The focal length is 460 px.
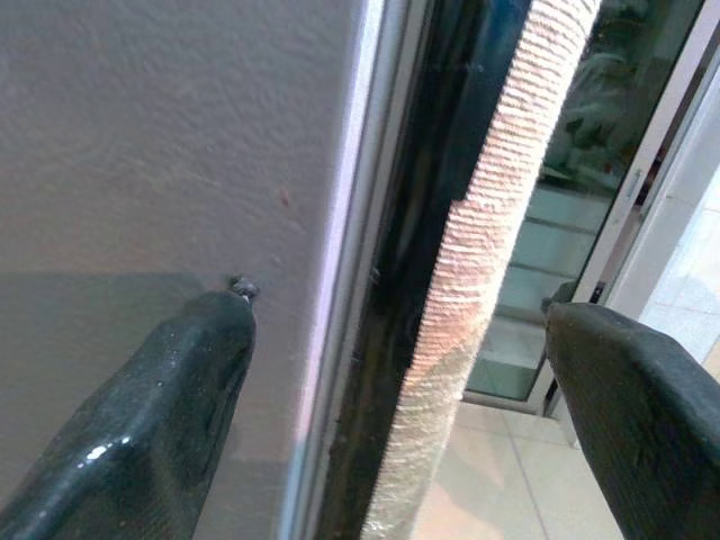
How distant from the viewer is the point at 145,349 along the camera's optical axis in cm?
7.1

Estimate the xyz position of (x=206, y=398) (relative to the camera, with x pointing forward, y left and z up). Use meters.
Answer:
(0.072, 0.025, -0.020)

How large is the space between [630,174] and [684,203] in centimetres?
13.8

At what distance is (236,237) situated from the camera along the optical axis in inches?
3.80

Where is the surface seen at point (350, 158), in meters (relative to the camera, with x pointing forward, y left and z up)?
(0.091, 0.002, 0.022)

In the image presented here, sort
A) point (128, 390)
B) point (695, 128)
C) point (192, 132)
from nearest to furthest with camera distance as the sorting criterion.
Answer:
1. point (128, 390)
2. point (192, 132)
3. point (695, 128)

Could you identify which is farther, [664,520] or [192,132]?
[192,132]

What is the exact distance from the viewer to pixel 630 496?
0.070 metres

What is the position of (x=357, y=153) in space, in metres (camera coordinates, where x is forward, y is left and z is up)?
(0.090, 0.001, 0.023)

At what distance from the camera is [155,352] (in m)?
0.069

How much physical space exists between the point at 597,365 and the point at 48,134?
11.1 cm

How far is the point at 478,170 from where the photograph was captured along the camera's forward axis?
8.3 centimetres

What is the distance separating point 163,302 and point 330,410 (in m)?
0.049

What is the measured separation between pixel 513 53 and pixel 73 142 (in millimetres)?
84

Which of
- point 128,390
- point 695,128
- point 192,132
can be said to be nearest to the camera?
point 128,390

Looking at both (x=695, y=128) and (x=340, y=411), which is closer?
(x=340, y=411)

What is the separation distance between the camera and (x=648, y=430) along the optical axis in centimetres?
6.5

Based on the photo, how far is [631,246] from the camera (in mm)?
1217

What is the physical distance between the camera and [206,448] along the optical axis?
7.5cm

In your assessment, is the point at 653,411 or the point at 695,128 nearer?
the point at 653,411

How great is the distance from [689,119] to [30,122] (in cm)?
135.5

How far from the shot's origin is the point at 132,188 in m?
0.093

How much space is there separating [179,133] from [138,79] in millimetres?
11
